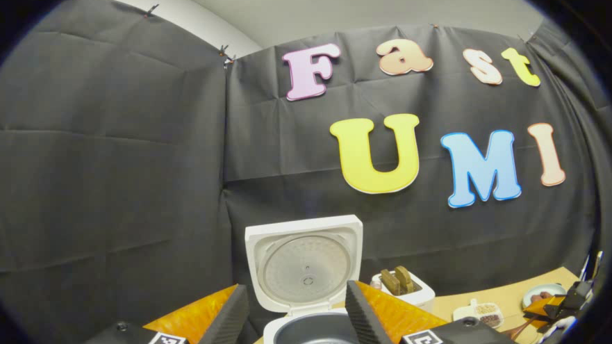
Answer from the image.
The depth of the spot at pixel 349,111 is 905 millimetres.
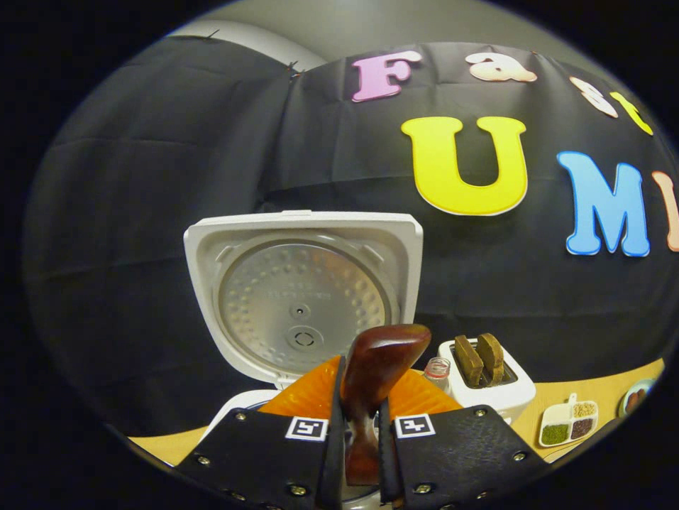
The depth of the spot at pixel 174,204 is 588 millimetres.
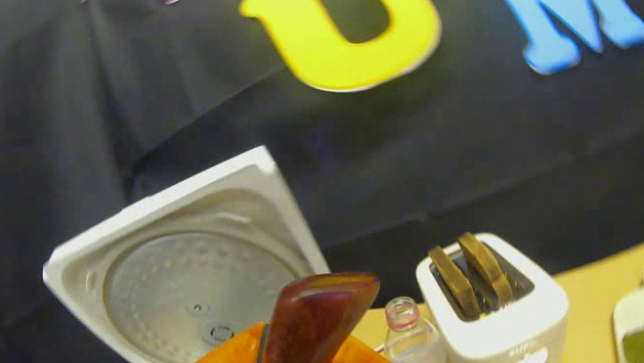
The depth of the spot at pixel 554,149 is 404 millimetres.
